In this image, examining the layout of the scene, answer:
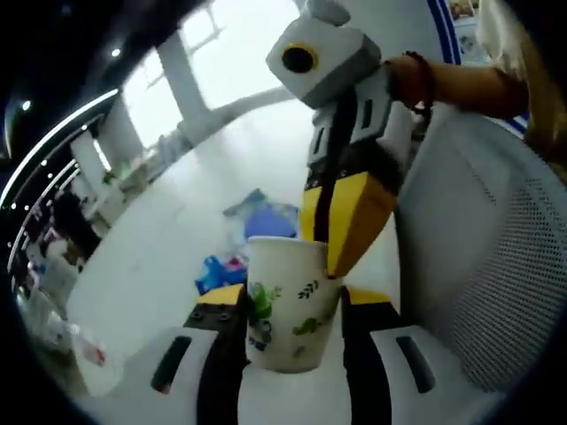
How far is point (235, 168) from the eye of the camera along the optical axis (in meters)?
0.61

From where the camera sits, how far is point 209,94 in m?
2.25

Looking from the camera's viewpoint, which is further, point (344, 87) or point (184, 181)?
point (184, 181)

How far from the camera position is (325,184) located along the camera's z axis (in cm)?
11.2

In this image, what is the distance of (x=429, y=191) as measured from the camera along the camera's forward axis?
19.6cm

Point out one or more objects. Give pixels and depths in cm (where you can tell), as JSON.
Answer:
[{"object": "white paper cup", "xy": [290, 305], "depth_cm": 8.4}, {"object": "red wristband", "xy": [427, 79]}]

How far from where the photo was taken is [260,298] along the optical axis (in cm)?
9.0

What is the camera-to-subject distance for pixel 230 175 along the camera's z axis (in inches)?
22.49

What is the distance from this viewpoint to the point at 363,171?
0.08 metres

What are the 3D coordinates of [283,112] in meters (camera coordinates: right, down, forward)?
(-0.056, -0.660, 1.193)

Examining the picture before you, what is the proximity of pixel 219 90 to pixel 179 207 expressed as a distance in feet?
8.12

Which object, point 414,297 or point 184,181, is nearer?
point 414,297

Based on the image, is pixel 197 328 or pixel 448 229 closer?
pixel 197 328

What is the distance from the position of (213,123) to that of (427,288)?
6.034 feet

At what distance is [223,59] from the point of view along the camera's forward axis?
1843mm

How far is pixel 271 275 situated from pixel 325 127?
10.5cm

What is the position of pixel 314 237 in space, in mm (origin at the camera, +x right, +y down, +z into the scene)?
(14, 17, 106)

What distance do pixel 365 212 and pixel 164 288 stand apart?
37.8 cm
